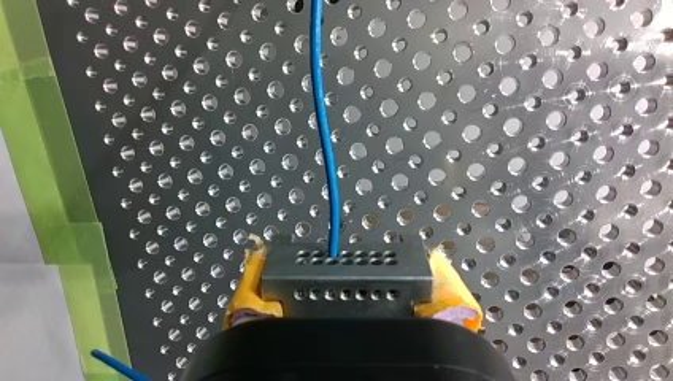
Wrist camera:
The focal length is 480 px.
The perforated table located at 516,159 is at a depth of 0.245 metres.
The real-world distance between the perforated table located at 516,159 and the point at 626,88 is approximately 0.058 metres.
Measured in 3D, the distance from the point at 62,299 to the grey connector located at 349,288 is 0.290 metres.
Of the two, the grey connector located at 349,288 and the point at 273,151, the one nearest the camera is the grey connector located at 349,288.
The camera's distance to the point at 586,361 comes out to 0.262 metres.
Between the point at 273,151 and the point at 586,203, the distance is 0.167 metres.
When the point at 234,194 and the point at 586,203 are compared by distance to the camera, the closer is the point at 586,203.
